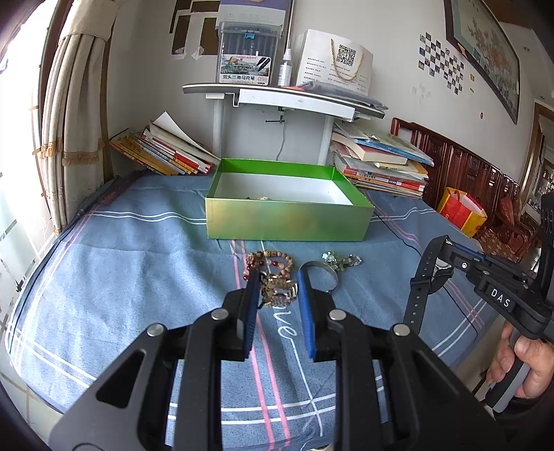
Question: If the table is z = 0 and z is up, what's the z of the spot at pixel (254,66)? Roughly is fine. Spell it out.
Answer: Thirty centimetres.

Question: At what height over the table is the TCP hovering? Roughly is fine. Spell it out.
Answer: Eleven centimetres.

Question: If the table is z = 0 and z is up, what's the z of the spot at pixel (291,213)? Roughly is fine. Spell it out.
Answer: Five centimetres.

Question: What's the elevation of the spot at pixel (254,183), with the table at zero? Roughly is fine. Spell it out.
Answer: Two centimetres.

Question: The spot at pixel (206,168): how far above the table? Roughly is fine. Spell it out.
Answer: Two centimetres.

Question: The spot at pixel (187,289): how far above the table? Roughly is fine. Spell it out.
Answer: Zero centimetres.

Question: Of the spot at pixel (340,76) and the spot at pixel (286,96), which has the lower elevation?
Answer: The spot at pixel (286,96).

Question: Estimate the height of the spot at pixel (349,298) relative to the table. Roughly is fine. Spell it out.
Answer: Zero centimetres.

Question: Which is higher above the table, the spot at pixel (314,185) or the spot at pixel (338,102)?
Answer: The spot at pixel (338,102).

